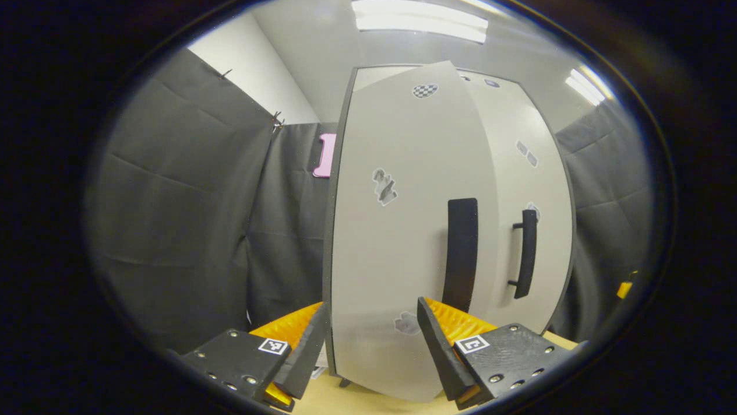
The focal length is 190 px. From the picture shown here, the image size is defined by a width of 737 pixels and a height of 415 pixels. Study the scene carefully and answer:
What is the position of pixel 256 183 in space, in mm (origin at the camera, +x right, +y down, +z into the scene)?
(-703, -175, 1013)

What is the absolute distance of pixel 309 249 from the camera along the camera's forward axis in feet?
3.174

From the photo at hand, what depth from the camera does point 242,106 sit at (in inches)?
32.93

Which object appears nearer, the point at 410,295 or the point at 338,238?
the point at 410,295

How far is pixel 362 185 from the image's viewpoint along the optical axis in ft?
1.069

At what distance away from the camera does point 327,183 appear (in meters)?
1.088

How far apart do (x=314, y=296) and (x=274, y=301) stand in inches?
9.76

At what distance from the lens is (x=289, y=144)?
1146 mm

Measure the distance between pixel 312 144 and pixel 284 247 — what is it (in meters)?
0.770

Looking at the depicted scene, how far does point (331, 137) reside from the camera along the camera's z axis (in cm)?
117.0

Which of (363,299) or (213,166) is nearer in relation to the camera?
(363,299)

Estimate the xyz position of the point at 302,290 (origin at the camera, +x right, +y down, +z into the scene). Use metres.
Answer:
(-0.363, 0.520, 0.889)

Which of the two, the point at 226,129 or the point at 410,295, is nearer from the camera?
the point at 410,295

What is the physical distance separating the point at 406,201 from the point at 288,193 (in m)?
0.951

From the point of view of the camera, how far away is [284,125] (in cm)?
119.7

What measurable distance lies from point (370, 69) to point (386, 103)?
289 millimetres

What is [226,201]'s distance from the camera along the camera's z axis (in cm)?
81.0
